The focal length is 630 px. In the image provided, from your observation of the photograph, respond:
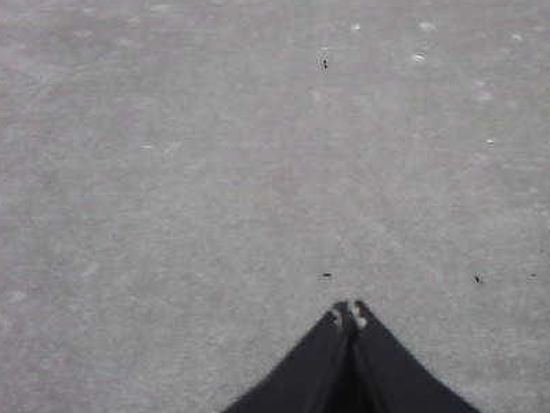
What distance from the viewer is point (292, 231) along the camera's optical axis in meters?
0.335

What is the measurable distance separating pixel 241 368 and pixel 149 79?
0.959ft

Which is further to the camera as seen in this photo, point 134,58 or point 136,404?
point 134,58

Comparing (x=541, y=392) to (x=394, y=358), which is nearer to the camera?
(x=394, y=358)

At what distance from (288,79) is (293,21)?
12.3 cm

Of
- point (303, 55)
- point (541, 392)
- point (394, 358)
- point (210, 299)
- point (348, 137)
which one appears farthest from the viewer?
point (303, 55)

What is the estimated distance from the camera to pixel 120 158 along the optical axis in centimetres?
40.2

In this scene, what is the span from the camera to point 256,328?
28.2 centimetres

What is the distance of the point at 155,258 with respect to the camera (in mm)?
324

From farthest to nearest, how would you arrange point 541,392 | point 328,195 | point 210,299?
point 328,195 → point 210,299 → point 541,392

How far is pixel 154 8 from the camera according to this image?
2.036 ft

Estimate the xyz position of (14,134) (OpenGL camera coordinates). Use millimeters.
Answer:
(-167, 47, -431)

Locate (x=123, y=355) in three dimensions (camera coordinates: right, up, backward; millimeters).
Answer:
(-63, -63, -275)

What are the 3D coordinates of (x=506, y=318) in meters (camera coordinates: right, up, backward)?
(0.105, -0.051, -0.276)

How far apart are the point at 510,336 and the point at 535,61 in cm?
30.8

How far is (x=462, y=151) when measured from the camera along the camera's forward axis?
0.390 metres

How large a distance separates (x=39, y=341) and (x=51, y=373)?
20 millimetres

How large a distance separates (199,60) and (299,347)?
44.0 centimetres

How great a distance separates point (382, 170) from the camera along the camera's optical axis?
1.236 ft

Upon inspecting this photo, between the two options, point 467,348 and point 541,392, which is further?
point 467,348

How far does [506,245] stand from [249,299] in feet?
0.444

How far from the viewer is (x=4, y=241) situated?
1.124ft

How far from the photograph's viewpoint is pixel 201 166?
1.282 ft
